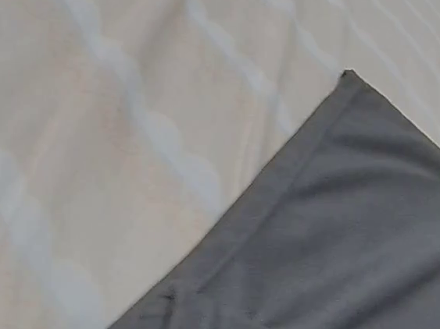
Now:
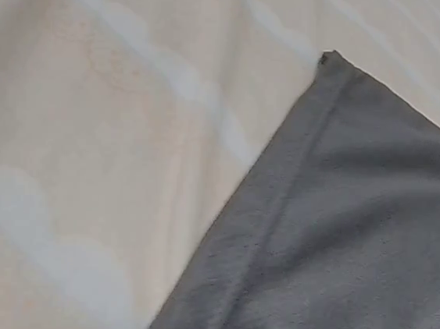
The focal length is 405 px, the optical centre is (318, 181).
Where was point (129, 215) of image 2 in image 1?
[223, 149]
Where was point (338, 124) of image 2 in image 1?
[348, 118]
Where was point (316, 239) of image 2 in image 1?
[326, 181]
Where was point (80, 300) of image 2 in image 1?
[196, 187]
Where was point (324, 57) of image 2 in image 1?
[344, 73]
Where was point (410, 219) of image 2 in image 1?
[387, 184]
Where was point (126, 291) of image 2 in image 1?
[220, 188]
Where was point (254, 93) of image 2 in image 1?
[296, 92]
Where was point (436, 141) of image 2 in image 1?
[415, 139]
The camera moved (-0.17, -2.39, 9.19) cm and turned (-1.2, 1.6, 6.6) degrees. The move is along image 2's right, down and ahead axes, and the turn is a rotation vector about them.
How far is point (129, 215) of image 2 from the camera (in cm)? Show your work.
Same point in image 1: (223, 149)
Lens distortion: too large to triangulate
Estimated depth ≈ 10.9 cm
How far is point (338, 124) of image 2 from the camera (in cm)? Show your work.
Same point in image 1: (348, 118)
Lens distortion: small
Without the rotation = (348, 118) rotated by (1.2, -1.6, -6.6) degrees = (329, 107)
Disparity in y = 107 − 124 = -17 px
Pixels from centre = 107 − 181 = -74 px
Depth = (focal length × move down − pixels from centre × move ahead) / disparity = (405 × (-2.39) − (-74) × 9.19) / (-17) = (-967.95 − (-680.06)) / (-17) = -287.89 / (-17) = 16.9 cm
